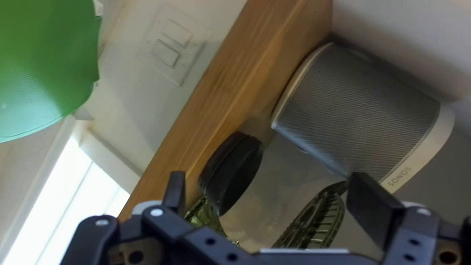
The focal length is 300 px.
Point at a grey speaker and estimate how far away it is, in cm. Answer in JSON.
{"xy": [354, 116], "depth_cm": 31.9}
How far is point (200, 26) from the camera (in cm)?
58.5
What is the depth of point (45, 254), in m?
0.811
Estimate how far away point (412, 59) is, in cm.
31.8
